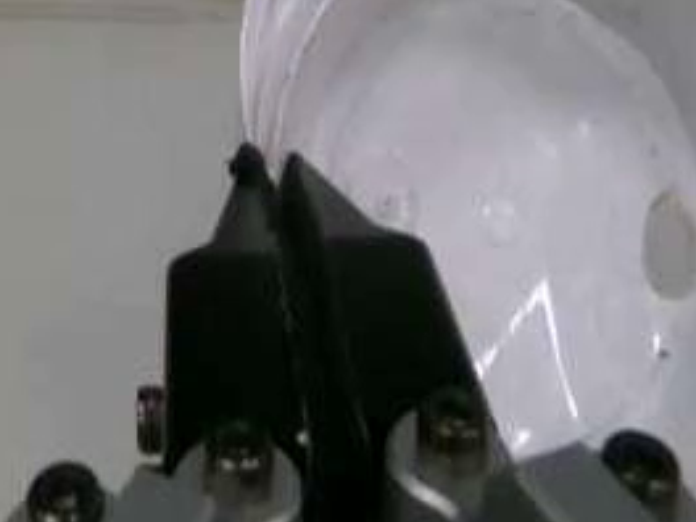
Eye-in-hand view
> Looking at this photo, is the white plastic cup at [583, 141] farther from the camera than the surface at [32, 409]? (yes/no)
no
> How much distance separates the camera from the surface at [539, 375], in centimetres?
17.3cm
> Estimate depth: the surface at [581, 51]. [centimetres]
17.8cm
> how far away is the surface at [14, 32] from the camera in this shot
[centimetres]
41.7cm
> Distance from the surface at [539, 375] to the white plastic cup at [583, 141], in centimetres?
3.6cm
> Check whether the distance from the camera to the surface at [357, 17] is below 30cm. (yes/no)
yes
